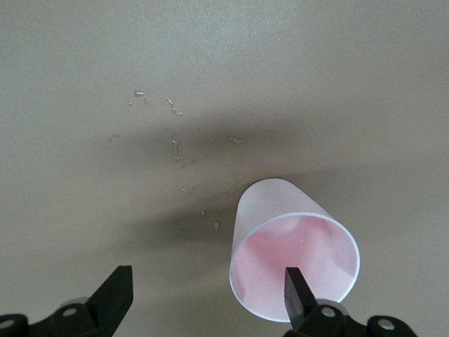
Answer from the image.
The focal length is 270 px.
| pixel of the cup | [284, 225] |
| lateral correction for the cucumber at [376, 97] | Not in view |
